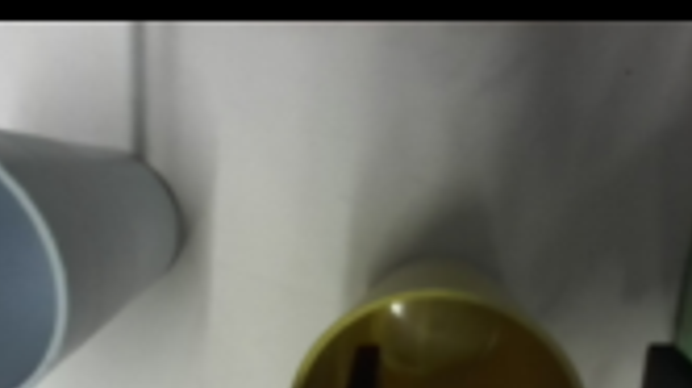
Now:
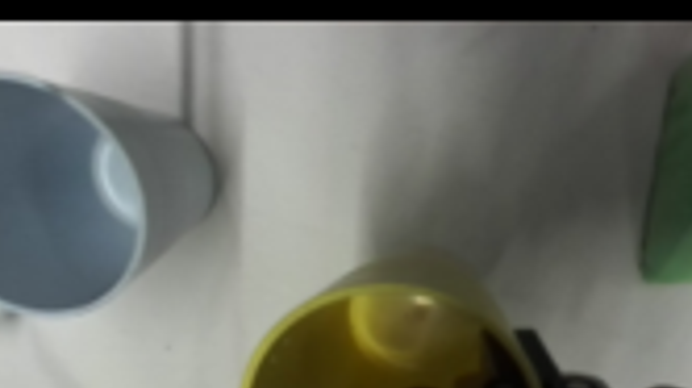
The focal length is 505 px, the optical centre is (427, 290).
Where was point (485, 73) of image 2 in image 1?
[499, 118]
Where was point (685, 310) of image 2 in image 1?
out of view
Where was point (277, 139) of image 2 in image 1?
[252, 186]
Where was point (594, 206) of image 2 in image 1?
[621, 276]
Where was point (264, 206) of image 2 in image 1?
[235, 261]
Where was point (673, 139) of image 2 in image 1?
out of view
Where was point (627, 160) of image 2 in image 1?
[662, 225]
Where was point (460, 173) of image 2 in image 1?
[465, 232]
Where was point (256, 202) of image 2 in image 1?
[225, 256]
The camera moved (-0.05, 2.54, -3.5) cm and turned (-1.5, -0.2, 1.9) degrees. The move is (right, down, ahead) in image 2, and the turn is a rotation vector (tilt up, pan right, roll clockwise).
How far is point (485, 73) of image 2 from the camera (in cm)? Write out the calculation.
Match in image 1: (499, 118)
Lens distortion: small
Corrected for the turn = (499, 118) rotated by (1.5, 0.2, -1.9) degrees = (495, 101)
Shift in y = 101 - 73 = 28 px
Pixels from centre = 101 - 290 = -189 px
Depth = (focal length * move down - pixels from centre * move ahead) / shift = (505 * 2.54 - (-189) * (-3.5)) / 28 = (1282.7 - 661.5) / 28 = 621.2 / 28 = 22.2 cm
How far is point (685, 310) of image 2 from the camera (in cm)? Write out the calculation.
Match in image 1: out of view, so can't triangulate
Estimated depth ~ 24.6 cm
